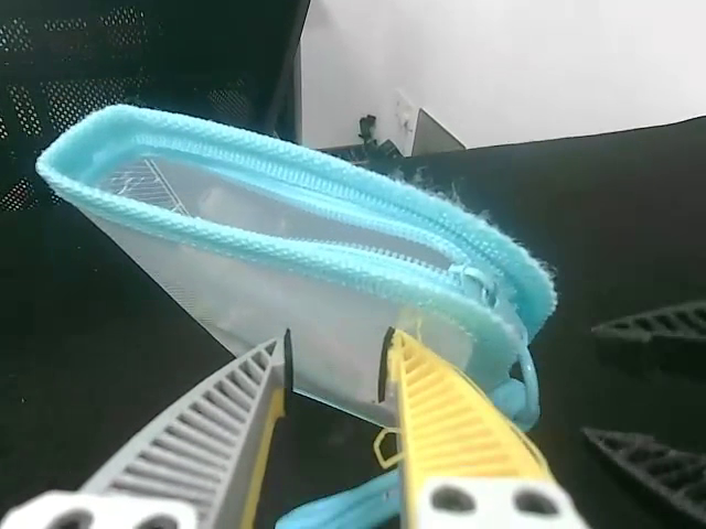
[request] camera to the spot at pixel x=177, y=344 distance pls
In centimetres, please.
[reply] About 35.4 cm.
[request] Find how much deeper the spot at pixel x=47, y=353 is than the spot at pixel x=552, y=499 in this image. In centimetres, please.
[reply] About 26.8 cm.
[request] Let me check the distance from the spot at pixel x=469, y=222 to the spot at pixel x=20, y=227. In centimetres, please.
[reply] About 46.9 cm.
[request] Now determine: the spot at pixel x=469, y=222 or the spot at pixel x=640, y=424, which is farther from the camera?
[reply] The spot at pixel x=640, y=424.
[request] Give me the depth of the spot at pixel x=20, y=227. In centimetres, please.
[reply] About 46.3 cm.
[request] In three-dimensional space, how far apart are the spot at pixel x=84, y=468 and the spot at pixel x=47, y=353? In centimetres, please.
[reply] About 10.3 cm.
[request] Is it more than 41 cm from the camera to the spot at pixel x=84, y=468? Reply YES or NO.
[reply] NO.
